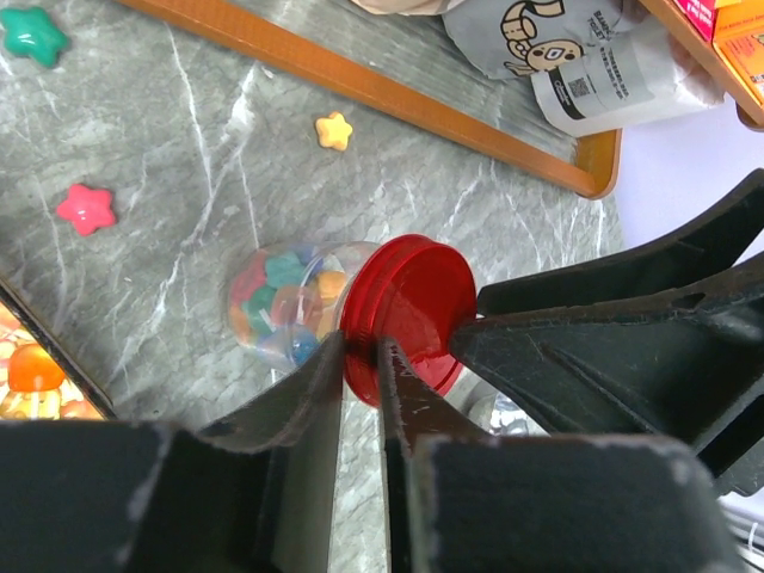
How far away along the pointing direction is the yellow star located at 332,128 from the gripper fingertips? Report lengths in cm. 17.6 centimetres along the approach axis.
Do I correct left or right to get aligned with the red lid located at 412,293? The answer is right.
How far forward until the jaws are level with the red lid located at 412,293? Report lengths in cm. Something like 2.3 centimetres.
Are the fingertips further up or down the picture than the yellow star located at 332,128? The fingertips are further down in the picture.
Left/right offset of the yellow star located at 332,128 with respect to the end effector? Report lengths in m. I'd say 0.026 metres left.
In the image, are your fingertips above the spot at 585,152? No.
